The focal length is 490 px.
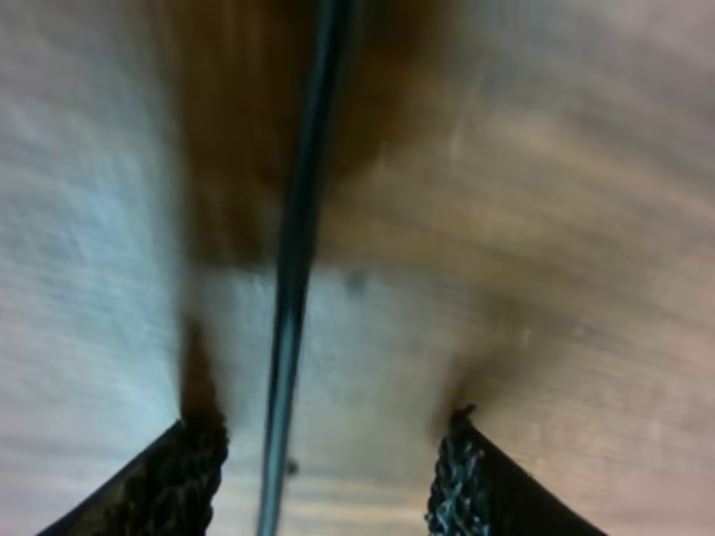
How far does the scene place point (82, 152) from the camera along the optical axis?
2.30 inches

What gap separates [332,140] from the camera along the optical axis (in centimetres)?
6.0

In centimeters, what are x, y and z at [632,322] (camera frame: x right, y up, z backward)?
(4.6, -0.9, -8.3)

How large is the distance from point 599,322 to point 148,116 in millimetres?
76

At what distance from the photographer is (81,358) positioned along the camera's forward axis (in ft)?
0.263

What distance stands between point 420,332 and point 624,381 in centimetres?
4.2

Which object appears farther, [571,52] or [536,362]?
[536,362]

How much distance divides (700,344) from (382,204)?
0.213 ft

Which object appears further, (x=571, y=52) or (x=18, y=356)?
(x=18, y=356)

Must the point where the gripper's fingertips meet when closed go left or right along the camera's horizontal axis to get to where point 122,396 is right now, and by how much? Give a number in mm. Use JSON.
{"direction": "left", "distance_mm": 38}

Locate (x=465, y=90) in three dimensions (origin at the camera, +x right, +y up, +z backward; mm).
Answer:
(13, 21, -57)

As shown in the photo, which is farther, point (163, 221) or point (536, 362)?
point (536, 362)

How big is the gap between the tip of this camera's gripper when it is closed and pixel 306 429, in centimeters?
0.6

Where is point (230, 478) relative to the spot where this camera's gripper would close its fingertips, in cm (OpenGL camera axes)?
(-2.3, -1.2, -1.1)

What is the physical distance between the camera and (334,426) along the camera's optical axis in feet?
0.316

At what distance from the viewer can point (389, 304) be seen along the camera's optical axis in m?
0.077

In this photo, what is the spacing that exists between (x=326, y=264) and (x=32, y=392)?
6.1 centimetres

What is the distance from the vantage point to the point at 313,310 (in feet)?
0.252

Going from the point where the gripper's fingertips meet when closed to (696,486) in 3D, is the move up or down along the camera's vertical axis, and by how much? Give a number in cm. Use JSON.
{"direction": "down", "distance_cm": 1.7}

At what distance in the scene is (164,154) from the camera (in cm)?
5.9

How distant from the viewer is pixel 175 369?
8.3 cm

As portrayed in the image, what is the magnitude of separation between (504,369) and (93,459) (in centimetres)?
8.6

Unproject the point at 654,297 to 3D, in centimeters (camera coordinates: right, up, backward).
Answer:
(4.8, -0.5, -8.0)

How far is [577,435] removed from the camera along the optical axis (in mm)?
103
